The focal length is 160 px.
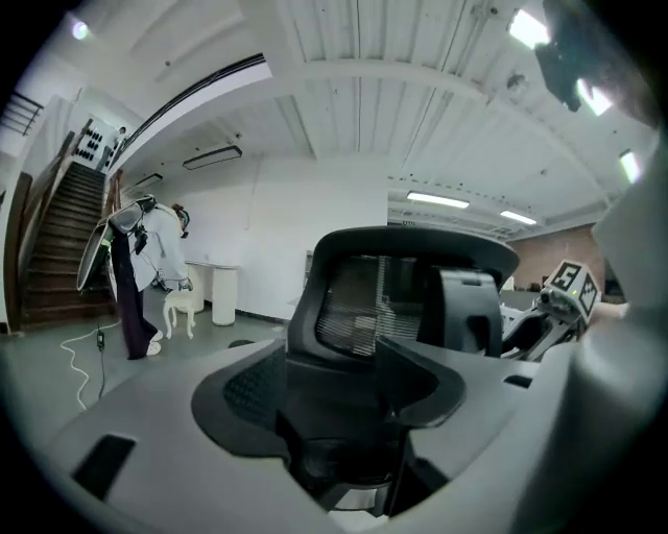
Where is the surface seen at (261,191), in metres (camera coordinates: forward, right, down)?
(2.052, -1.052, -1.091)

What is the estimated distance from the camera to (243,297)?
80.52 inches

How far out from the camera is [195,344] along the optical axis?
1133 millimetres

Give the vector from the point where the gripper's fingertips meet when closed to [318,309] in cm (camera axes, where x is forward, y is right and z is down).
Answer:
(9.9, -2.8, 0.6)

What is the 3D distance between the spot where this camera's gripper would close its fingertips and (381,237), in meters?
0.10

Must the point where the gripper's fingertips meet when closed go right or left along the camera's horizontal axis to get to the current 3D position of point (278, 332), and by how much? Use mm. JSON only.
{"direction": "left", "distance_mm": 671}

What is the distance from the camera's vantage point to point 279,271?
2.01m

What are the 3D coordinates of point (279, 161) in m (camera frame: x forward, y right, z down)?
(2.040, -0.817, -1.580)

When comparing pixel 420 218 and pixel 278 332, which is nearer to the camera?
pixel 278 332

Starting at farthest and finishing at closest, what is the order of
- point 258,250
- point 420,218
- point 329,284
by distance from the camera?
1. point 420,218
2. point 258,250
3. point 329,284

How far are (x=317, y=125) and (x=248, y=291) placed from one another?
230.0 cm

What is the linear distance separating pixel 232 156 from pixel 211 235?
1240 mm

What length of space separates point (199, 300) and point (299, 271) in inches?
61.86

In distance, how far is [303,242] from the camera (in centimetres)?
198.5

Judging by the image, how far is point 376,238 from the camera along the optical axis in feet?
0.51

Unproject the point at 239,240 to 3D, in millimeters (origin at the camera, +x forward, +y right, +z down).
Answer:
(2068, -1362, -372)

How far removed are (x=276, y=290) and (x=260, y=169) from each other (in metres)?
1.84

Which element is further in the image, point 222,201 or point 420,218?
point 420,218

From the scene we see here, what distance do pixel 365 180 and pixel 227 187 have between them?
217.2 centimetres

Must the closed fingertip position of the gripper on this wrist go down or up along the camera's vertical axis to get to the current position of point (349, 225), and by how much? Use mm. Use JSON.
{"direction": "up", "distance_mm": 560}

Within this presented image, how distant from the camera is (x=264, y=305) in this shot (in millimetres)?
2016

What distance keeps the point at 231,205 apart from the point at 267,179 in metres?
0.70

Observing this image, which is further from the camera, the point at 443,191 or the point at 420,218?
the point at 420,218

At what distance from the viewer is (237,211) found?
2.08 meters

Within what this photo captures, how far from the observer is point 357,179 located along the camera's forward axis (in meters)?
1.94

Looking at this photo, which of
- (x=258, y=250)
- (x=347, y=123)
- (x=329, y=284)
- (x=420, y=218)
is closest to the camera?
(x=329, y=284)

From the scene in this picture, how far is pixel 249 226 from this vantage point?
2056 millimetres
